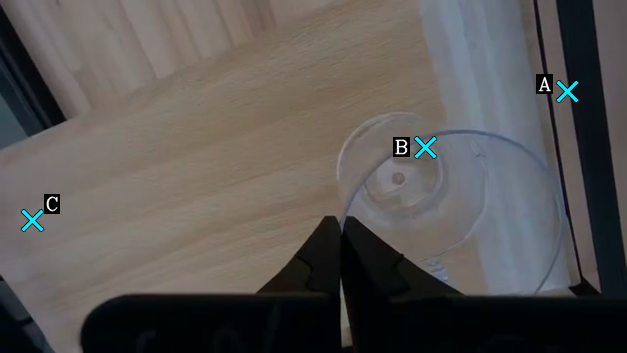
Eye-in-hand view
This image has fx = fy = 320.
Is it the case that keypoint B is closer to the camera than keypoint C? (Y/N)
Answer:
Y
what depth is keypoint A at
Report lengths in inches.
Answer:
5.2
